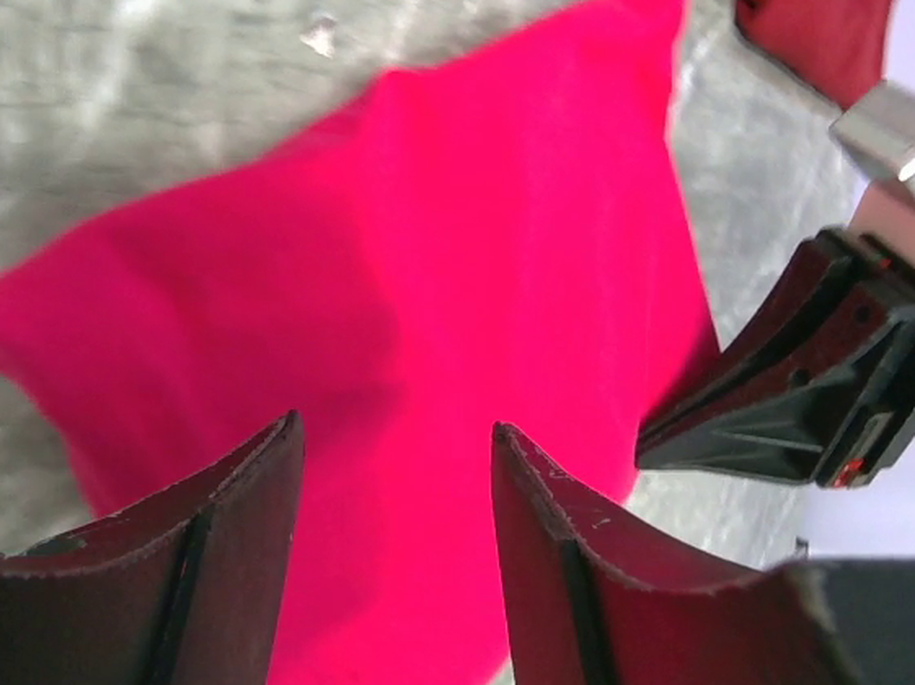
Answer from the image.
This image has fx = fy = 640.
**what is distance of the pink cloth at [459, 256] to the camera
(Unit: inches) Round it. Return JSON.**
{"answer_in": 8}

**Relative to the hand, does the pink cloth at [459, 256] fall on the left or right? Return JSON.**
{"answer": "right"}

